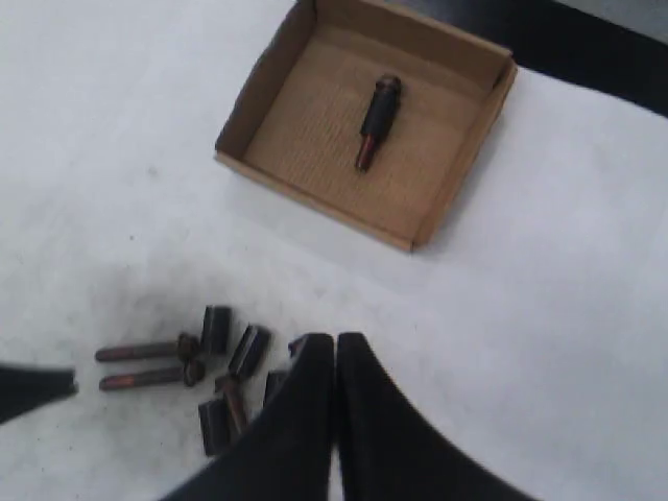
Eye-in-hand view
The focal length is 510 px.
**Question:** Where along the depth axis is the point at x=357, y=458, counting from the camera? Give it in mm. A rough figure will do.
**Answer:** 71 mm

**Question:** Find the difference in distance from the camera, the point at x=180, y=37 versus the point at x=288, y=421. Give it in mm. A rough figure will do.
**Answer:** 336 mm

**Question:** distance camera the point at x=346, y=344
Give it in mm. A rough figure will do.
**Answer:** 107 mm

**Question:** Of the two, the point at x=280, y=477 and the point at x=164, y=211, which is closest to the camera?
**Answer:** the point at x=280, y=477

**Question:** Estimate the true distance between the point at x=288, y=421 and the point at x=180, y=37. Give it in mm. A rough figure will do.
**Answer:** 400 mm

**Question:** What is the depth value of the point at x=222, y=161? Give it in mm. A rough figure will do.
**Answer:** 352 mm

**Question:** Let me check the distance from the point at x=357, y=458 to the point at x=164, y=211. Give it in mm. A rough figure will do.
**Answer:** 349 mm

